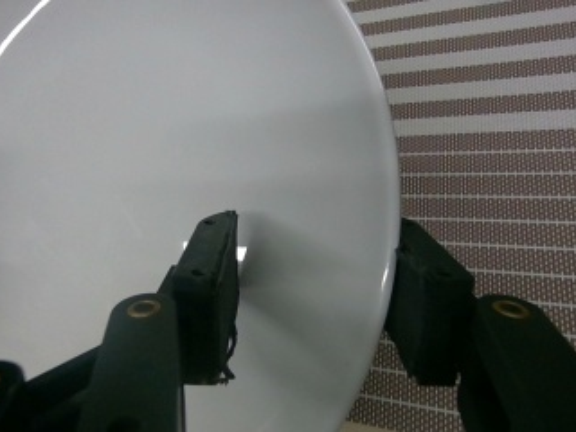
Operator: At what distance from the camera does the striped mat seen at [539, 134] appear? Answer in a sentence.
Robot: The depth of the striped mat seen at [539, 134] is 0.201 m.
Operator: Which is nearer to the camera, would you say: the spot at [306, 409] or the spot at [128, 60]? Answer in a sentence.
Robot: When the spot at [306, 409] and the spot at [128, 60] are compared by distance to the camera, the closer is the spot at [306, 409].
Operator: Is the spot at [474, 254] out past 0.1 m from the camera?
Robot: yes
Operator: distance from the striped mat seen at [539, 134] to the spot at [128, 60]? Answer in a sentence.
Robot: Measured point to point, the striped mat seen at [539, 134] and the spot at [128, 60] are 0.194 m apart.
